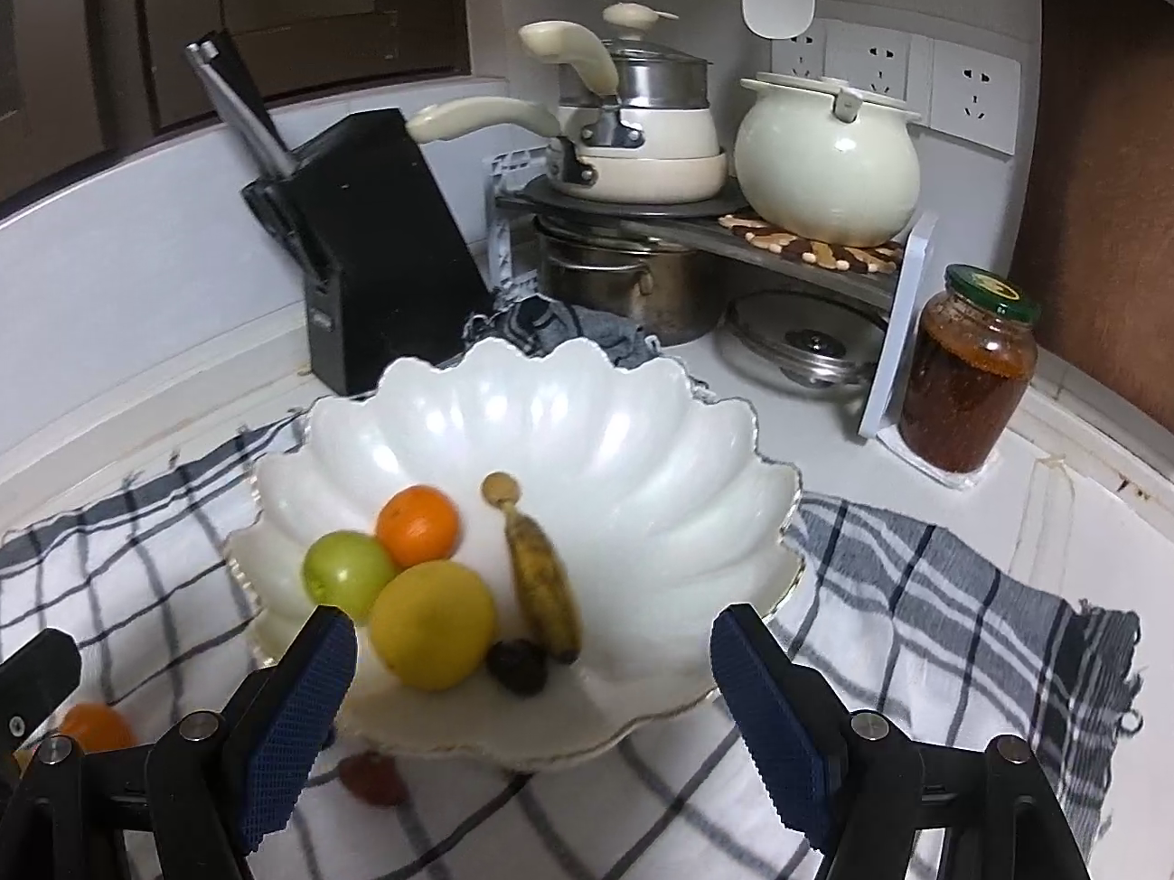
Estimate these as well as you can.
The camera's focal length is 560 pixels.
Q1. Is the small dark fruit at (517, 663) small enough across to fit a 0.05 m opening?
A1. Yes.

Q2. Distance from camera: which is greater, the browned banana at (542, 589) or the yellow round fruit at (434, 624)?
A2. It's the browned banana.

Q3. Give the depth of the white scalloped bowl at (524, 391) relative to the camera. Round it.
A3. The white scalloped bowl at (524, 391) sits about 37 cm away.

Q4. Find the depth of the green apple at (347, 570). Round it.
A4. Maybe 25 cm.

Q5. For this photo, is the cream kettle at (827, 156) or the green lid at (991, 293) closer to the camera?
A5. Pretty sure it's the green lid.

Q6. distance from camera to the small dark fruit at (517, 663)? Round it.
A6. Approximately 23 cm.

